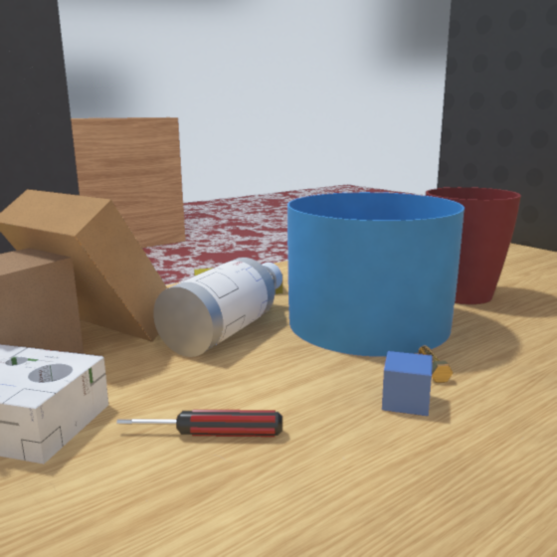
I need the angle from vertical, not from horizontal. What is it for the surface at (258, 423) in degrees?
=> 25 degrees.
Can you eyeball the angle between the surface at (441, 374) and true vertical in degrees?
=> 0 degrees.
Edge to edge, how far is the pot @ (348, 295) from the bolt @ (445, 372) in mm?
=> 10mm.
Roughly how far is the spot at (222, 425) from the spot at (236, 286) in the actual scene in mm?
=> 163mm.
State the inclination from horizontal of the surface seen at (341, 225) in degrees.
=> 90 degrees.
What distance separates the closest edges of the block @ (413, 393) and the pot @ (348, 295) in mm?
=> 57mm.
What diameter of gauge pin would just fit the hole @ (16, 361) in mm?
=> 14mm.
